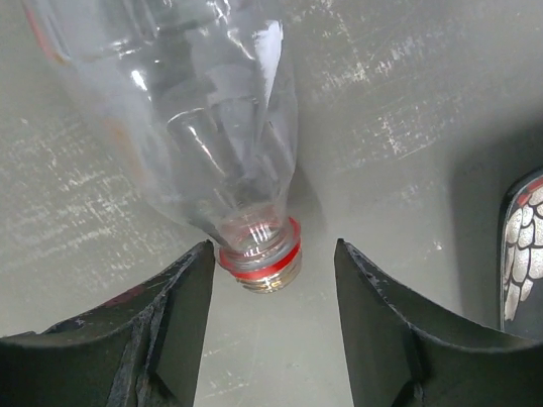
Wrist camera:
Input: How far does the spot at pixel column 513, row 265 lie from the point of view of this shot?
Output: roughly 15.0 cm
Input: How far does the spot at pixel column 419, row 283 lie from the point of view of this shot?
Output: roughly 18.2 cm
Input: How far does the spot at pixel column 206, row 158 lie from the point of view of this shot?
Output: roughly 14.7 cm
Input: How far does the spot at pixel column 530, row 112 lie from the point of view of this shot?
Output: roughly 14.8 cm
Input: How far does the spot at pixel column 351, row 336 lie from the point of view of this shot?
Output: roughly 11.6 cm
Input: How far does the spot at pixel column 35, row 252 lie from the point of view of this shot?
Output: roughly 16.7 cm
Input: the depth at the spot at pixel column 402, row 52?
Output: roughly 13.7 cm
